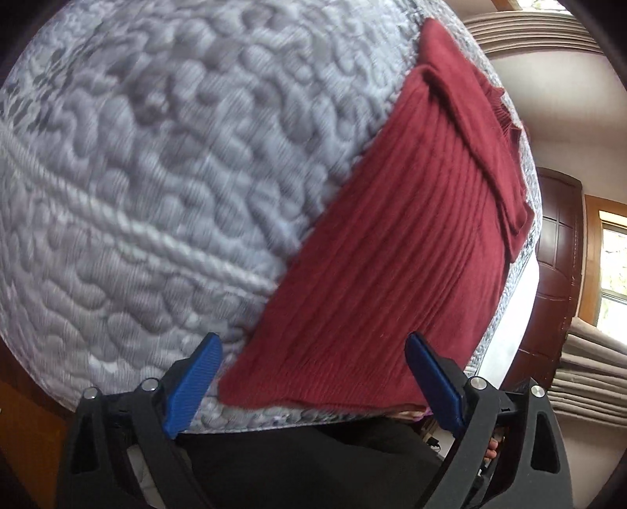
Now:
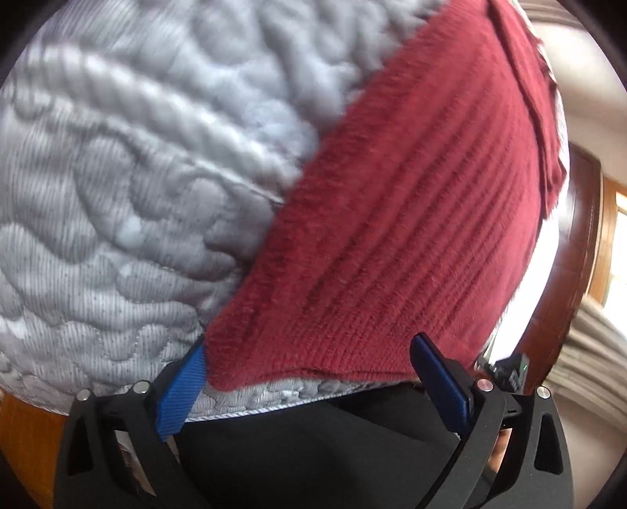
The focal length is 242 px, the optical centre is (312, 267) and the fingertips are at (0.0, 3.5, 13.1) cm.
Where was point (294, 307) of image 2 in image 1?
[280, 354]
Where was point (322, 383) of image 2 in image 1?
[303, 412]
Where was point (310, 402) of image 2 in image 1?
[295, 426]
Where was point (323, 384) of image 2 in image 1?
[304, 412]
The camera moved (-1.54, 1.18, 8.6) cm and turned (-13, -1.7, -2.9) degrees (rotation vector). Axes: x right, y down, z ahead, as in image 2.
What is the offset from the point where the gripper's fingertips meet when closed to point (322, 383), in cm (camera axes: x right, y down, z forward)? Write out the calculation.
Same point in image 1: (303, 412)
Lens distortion: too large to triangulate
Depth ≈ 18.8 cm
Right of the camera ≈ 0.8 cm
Down from the camera ≈ 9.9 cm
Offset = (right, down, depth) − fingertips = (0.8, 9.9, 18.8) − (0.0, 3.5, 13.1) = (0.8, 6.4, 5.7) cm
If I closed now, would that point be between the fingertips? no
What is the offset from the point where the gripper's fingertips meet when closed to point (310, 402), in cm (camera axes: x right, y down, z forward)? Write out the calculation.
Same point in image 1: (295, 426)
Lens distortion: too large to triangulate
Depth ≈ 20.1 cm
Right of the camera ≈ -0.3 cm
Down from the camera ≈ 12.7 cm
Offset = (right, down, depth) − fingertips = (-0.3, 12.7, 20.1) − (0.0, 3.5, 13.1) = (-0.3, 9.2, 7.0) cm
If I closed now, would that point be between the fingertips? no
